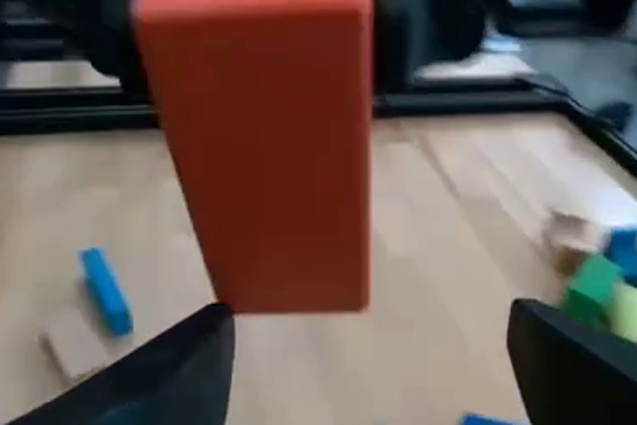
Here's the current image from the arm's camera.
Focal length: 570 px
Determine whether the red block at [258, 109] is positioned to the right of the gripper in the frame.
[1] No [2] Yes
[1]
